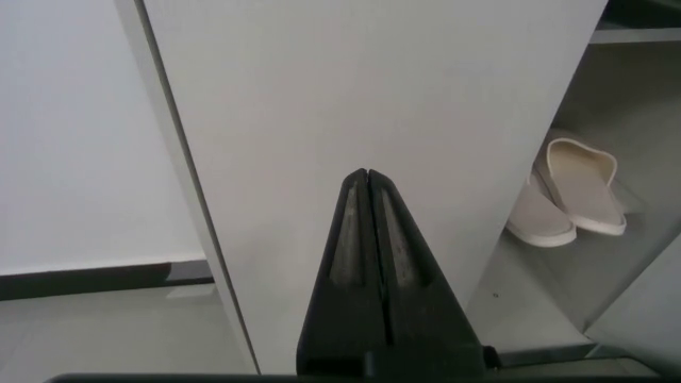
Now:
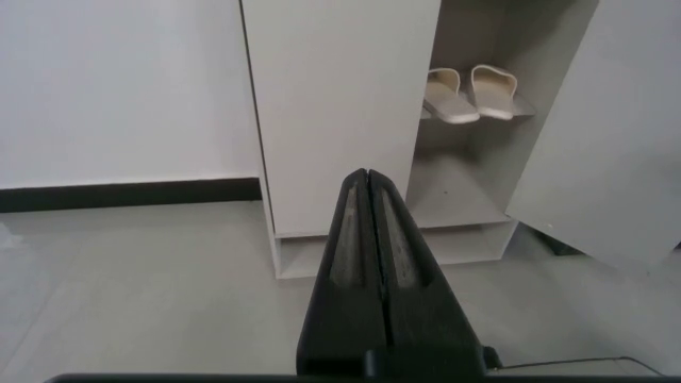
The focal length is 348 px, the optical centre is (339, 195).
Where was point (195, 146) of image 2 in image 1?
[188, 224]
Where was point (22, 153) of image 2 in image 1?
out of view
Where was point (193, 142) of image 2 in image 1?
[186, 220]
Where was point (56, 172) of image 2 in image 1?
[15, 258]
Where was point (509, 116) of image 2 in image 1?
[620, 231]
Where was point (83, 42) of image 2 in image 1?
[36, 111]
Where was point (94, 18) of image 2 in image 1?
[48, 83]
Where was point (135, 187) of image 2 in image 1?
[116, 271]
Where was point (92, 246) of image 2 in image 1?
[59, 354]
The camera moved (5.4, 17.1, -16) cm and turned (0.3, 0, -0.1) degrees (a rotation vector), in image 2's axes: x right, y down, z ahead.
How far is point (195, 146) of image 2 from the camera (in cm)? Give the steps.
Match in image 1: (188, 224)
Lens distortion: small
Corrected for the turn = (188, 224) rotated by (-0.3, 0, 0.1) degrees = (188, 226)
Parallax in y = 226 - 146 = 80 px
Pixels from centre = 226 - 195 = 31 px
Depth = (focal length · move down - pixels from centre · move ahead) / parallax = (348 · 17.1 - 31 · (-16)) / 80 = (5950.8 - (-496)) / 80 = 6446.8 / 80 = 80.6 cm
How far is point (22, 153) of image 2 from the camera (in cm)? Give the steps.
Match in image 1: out of view, so can't triangulate
Depth ≈ 75.1 cm
